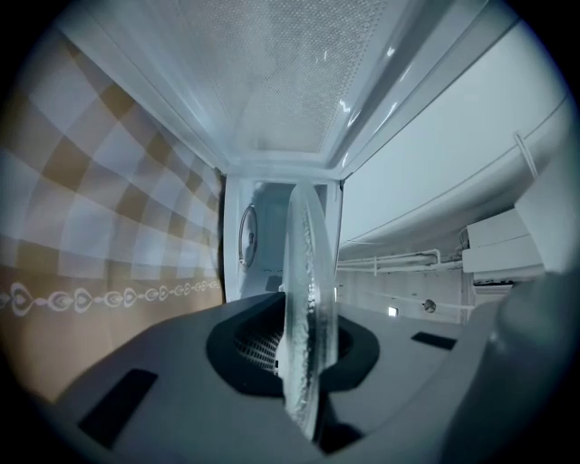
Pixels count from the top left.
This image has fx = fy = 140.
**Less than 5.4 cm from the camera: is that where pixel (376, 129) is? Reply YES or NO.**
NO

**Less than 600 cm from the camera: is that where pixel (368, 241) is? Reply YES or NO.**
YES

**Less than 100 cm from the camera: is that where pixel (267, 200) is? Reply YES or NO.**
YES

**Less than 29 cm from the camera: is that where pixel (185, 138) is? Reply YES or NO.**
YES

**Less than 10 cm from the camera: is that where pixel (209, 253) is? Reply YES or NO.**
NO

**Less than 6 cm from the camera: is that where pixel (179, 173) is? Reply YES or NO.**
NO

